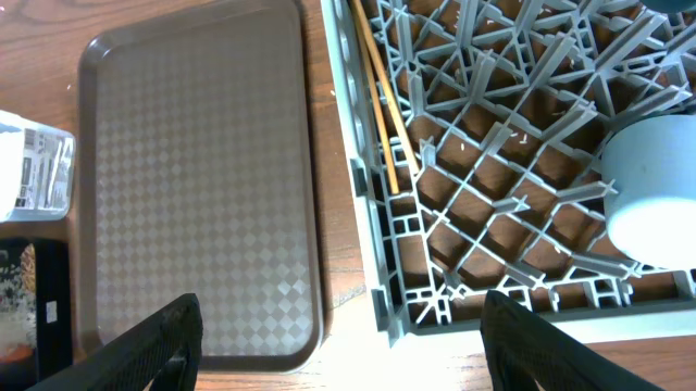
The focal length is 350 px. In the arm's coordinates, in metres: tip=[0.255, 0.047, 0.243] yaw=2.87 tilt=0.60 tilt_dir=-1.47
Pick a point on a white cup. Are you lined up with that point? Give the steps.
White cup: at (648, 158)
Where the gripper would land if it went straight down: (408, 262)
Error right in the image ~ 0.159 m
Error up in the image ~ 0.075 m
Image right, in the arm's axes = (cos(yaw), sin(yaw)) = (cos(2.87), sin(2.87)) = (-0.963, 0.268)
Image up, in the arm's axes = (-sin(yaw), cos(yaw)) = (-0.268, -0.963)
Move = error right * image right + error up * image up = 0.159 * (-0.963, 0.268) + 0.075 * (-0.268, -0.963) = (-0.173, -0.030) m
Target = tip + move = (0.255, 0.047) + (-0.173, -0.030) = (0.082, 0.017) m
Length of the move = sqrt((-0.173)**2 + (-0.030)**2) = 0.176 m
Lined up (within 0.02 m)? 0.176 >= 0.02, so no
